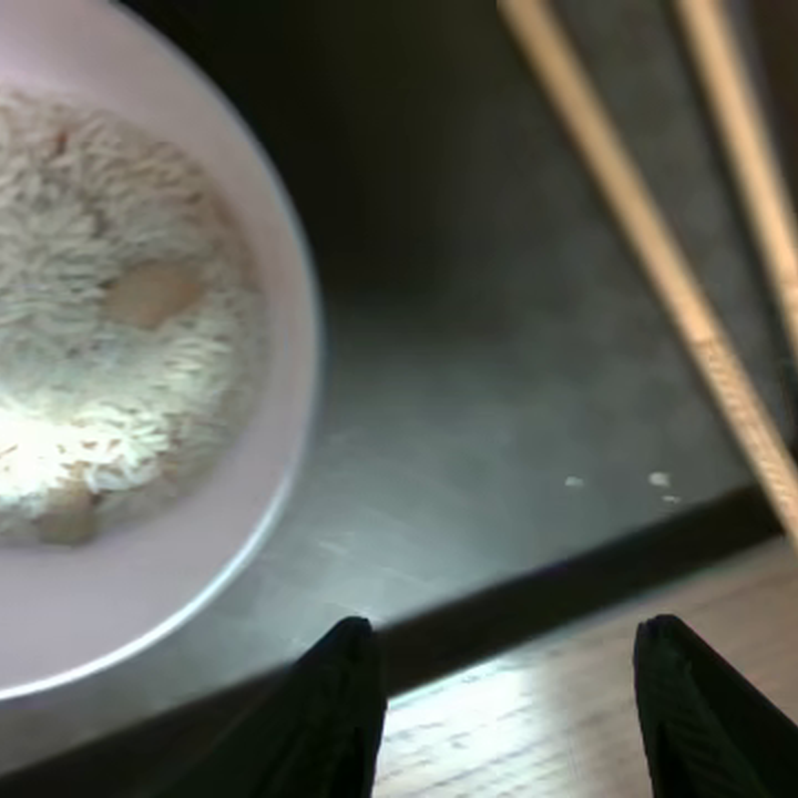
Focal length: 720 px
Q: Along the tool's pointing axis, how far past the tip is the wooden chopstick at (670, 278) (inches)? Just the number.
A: 3.8
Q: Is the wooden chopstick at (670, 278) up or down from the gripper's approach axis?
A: up
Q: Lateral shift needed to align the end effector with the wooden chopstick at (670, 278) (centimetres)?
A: 4.1 right
